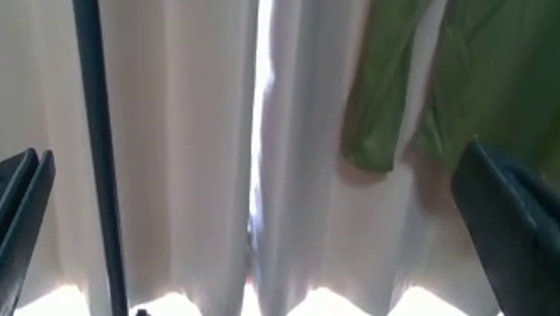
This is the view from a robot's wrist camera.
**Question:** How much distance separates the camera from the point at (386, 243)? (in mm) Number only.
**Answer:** 921

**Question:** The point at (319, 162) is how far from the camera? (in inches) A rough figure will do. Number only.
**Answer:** 33

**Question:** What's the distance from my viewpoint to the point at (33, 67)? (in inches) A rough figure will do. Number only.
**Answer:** 29

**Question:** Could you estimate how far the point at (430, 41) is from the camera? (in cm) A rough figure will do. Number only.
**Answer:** 71

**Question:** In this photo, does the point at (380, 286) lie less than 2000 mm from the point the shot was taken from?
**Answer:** Yes

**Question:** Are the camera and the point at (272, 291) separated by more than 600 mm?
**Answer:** Yes

